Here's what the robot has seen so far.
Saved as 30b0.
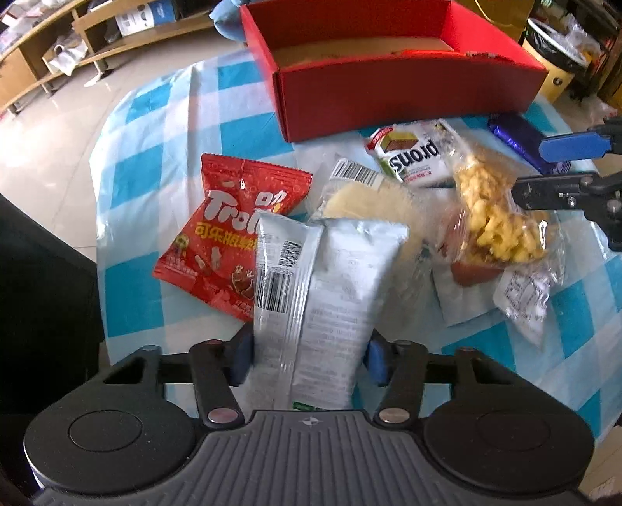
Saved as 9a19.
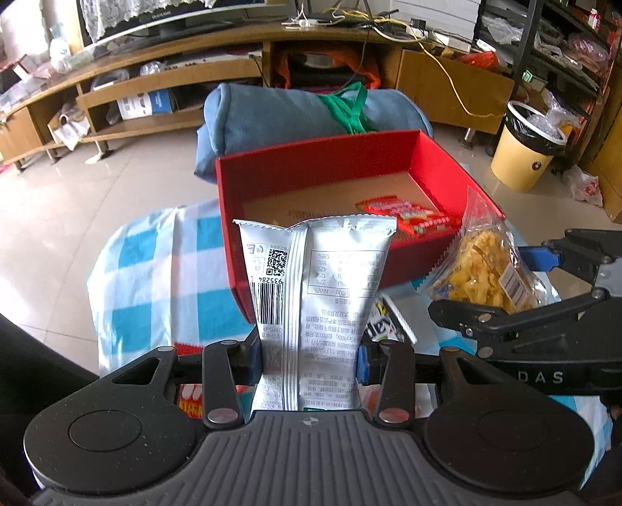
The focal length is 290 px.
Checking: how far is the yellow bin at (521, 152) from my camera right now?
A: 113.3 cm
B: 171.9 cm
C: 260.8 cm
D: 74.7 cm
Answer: D: 74.7 cm
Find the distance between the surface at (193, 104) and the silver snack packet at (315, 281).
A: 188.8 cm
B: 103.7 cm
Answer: B: 103.7 cm
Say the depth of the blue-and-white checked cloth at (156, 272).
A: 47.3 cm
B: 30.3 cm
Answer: B: 30.3 cm
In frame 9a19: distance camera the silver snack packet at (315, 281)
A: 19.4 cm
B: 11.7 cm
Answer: B: 11.7 cm
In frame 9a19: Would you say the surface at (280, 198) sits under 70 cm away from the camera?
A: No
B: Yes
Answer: B: Yes
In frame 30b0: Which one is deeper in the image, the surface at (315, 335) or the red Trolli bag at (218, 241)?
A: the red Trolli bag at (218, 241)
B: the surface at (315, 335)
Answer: A: the red Trolli bag at (218, 241)
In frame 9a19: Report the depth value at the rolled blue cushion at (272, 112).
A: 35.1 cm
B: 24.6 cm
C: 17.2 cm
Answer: A: 35.1 cm
